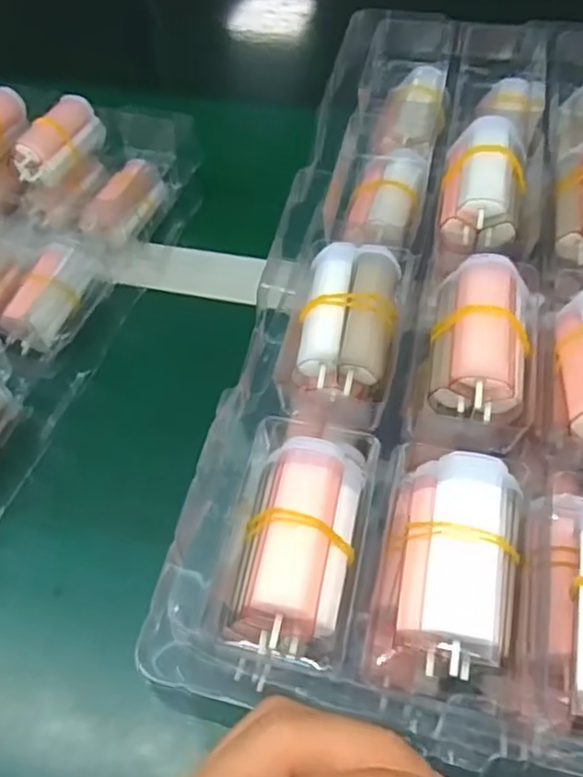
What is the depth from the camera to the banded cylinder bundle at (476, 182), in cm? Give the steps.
Edge pixels: (497, 115), (470, 250)
Real size parallel to the image plane ≈ 6.6 cm
Size in the image = √((497 - 470)² + (250 - 115)²) = 138 px
Focal length ≈ 660 px
Distance from the camera = focal length · real size / size in the image = 660 · 6.6 / 138 = 31.6 cm
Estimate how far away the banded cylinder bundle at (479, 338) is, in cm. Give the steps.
Edge pixels: (492, 253), (482, 421)
Real size parallel to the image plane ≈ 6.7 cm
Size in the image = √((492 - 482)² + (421 - 253)²) = 168 px
Distance from the camera = focal length · real size / size in the image = 660 · 6.7 / 168 = 26.3 cm
